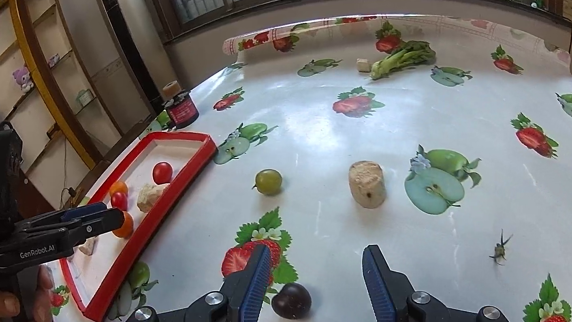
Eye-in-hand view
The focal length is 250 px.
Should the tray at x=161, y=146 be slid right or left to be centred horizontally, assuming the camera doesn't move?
right
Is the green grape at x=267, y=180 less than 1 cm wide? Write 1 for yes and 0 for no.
0
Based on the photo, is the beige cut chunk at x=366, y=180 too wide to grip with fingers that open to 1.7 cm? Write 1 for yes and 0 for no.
1
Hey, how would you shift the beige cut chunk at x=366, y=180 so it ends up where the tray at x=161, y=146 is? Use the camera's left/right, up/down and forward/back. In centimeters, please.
left 33.7, up 7.2 and forward 19.8
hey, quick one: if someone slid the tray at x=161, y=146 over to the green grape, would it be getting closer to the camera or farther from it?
closer
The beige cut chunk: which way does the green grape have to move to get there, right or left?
right
